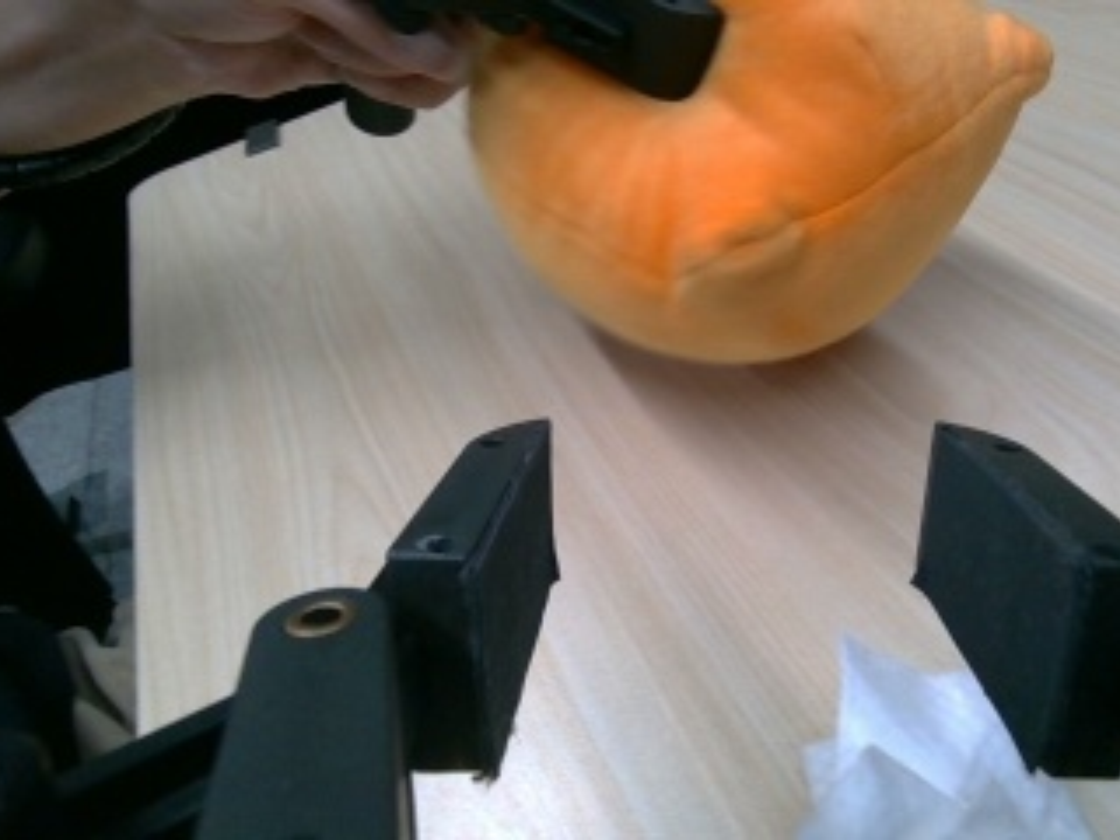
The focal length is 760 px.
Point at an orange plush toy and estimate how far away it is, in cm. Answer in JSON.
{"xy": [729, 218], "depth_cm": 17.3}
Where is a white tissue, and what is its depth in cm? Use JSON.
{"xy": [936, 726], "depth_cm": 15.1}
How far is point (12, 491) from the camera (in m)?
0.41
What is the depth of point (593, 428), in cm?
24.6
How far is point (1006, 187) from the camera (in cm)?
29.6
